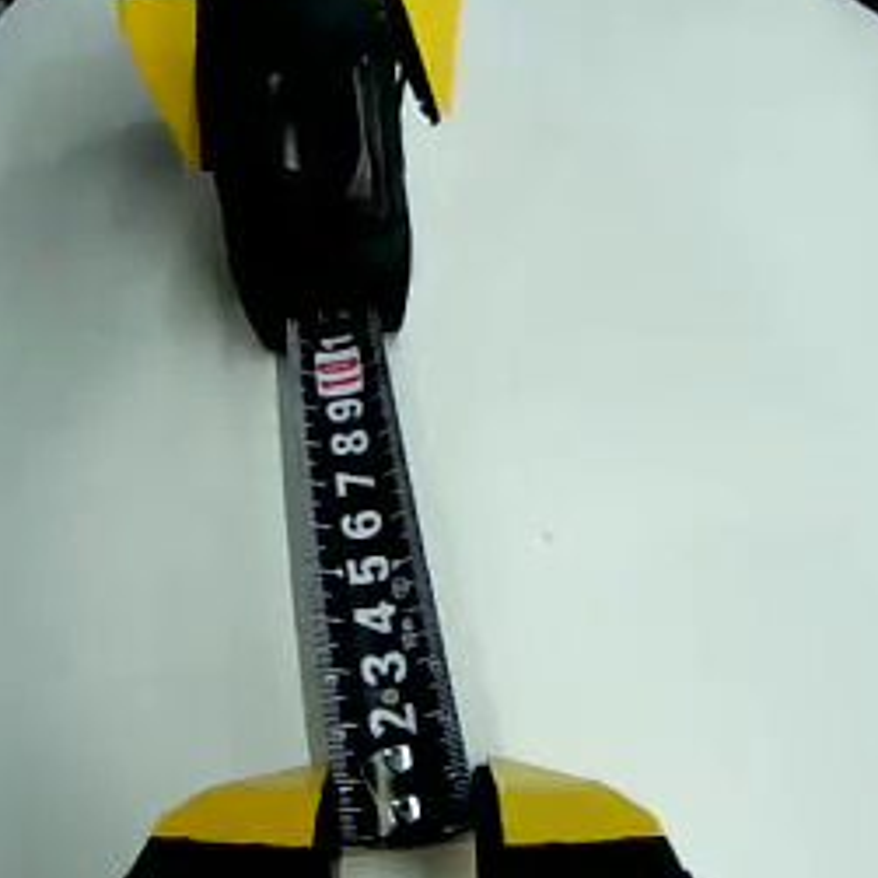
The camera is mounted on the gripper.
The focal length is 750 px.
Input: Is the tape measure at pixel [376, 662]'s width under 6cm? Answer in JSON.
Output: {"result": true}
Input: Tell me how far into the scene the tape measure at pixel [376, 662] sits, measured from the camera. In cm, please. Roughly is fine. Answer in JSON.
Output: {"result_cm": 13}
